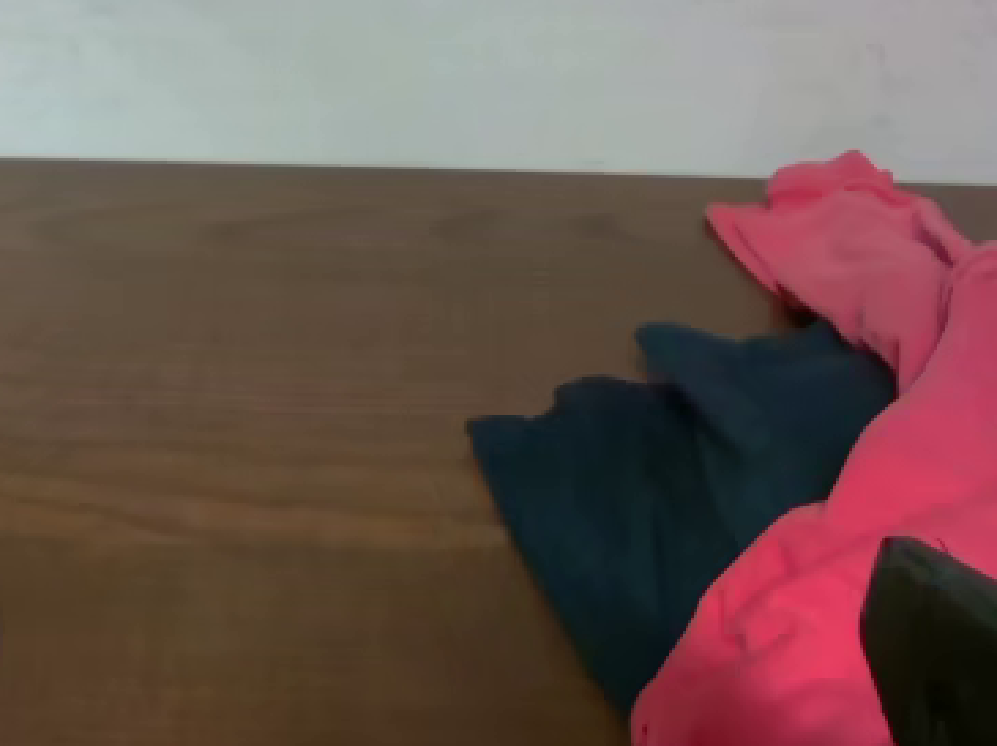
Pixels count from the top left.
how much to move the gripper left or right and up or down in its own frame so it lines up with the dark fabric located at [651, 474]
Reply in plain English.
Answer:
Aligning the claw with the dark fabric located at [651, 474] in the gripper frame takes 84mm to the right and 127mm down.
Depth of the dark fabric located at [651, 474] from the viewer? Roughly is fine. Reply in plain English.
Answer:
The depth of the dark fabric located at [651, 474] is 329mm.
